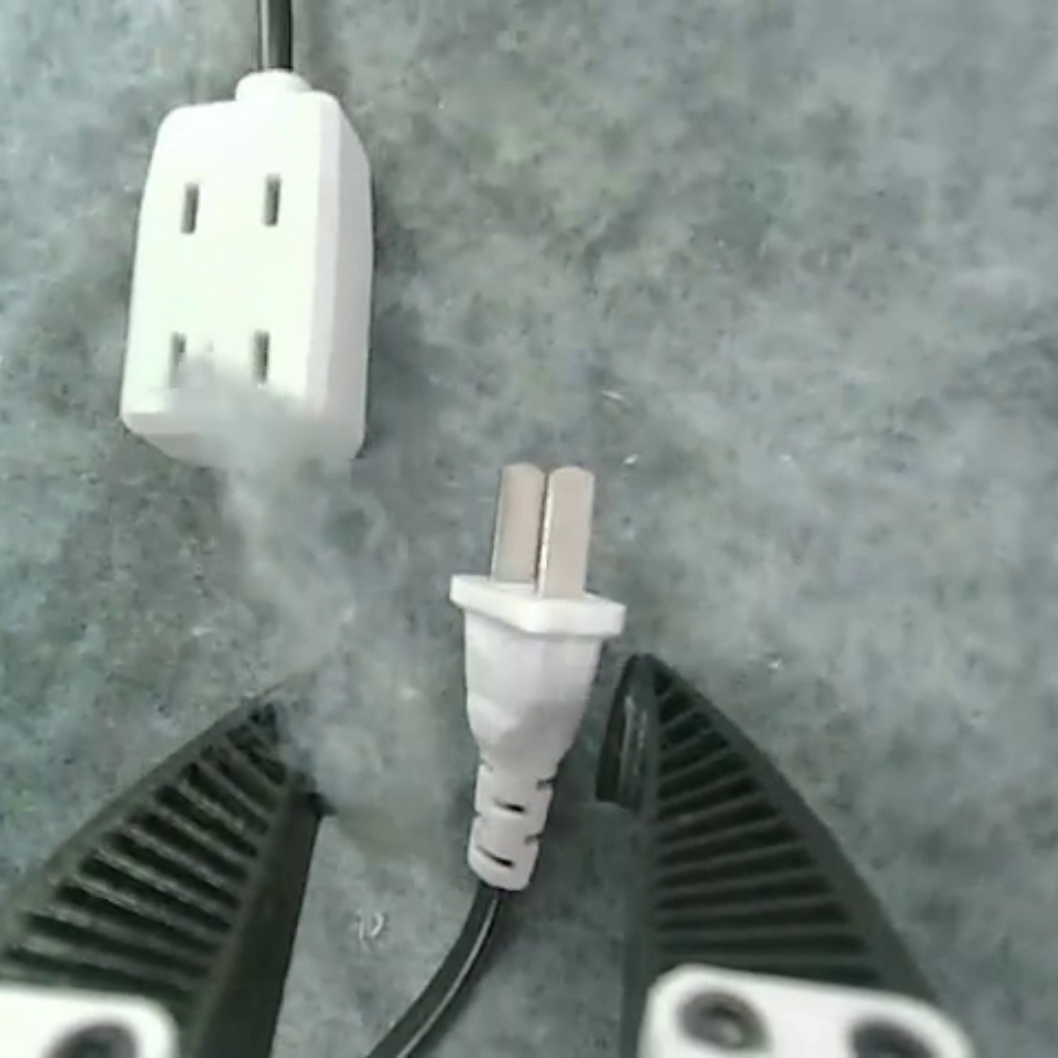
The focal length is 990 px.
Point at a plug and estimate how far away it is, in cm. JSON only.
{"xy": [536, 629], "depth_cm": 11.0}
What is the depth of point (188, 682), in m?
0.14
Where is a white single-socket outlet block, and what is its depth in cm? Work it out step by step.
Position in the image: (252, 285)
Endpoints: (134, 262), (372, 272)
Size in the image = √((372 − 134)² + (272 − 262)²) = 238 px
Physical size ≈ 3.3 cm
Depth = focal length × physical size / size in the image = 990 × 3.3 / 238 = 13.7 cm
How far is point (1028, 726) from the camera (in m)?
0.12
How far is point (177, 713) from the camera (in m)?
0.14
